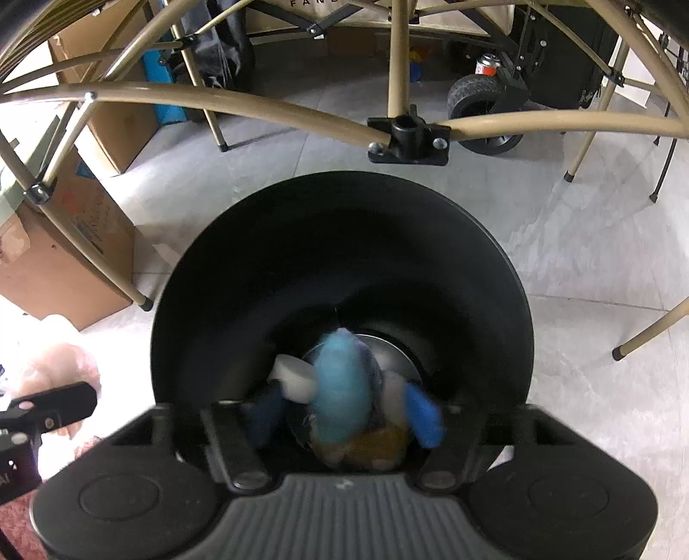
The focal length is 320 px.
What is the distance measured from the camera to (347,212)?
0.783ft

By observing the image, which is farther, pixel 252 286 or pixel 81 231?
pixel 81 231

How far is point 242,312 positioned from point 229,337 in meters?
0.024

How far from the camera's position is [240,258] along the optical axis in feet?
0.755

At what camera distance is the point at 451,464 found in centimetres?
6.1

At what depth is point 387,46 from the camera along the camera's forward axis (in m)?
0.842

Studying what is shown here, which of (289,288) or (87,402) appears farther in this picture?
(289,288)

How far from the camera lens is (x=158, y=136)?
76.5 centimetres

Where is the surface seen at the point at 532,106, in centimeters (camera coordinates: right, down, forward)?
(57.6, -62.9, 71.1)

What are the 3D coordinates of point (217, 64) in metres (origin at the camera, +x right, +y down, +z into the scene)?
(-0.279, -0.534, 0.499)

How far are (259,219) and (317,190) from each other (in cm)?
4.7

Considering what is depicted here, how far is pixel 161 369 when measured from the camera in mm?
164

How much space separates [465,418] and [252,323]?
230 mm

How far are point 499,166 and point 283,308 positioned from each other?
584 millimetres

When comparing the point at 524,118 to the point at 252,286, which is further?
the point at 252,286

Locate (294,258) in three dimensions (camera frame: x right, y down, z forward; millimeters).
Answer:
(-44, -44, 269)

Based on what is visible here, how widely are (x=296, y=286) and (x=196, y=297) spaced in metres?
0.112

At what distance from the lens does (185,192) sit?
2.044 feet

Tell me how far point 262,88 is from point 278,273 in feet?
2.934

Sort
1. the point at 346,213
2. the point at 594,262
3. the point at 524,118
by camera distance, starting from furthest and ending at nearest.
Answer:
the point at 594,262, the point at 346,213, the point at 524,118

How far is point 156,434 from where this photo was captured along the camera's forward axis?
2.77 inches

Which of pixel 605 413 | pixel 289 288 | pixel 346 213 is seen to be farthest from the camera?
pixel 605 413

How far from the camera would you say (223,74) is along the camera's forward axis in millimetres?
515
